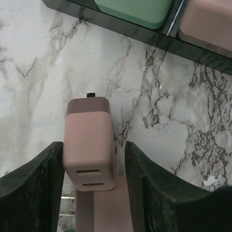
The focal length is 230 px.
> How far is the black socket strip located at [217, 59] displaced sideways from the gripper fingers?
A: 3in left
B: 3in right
B
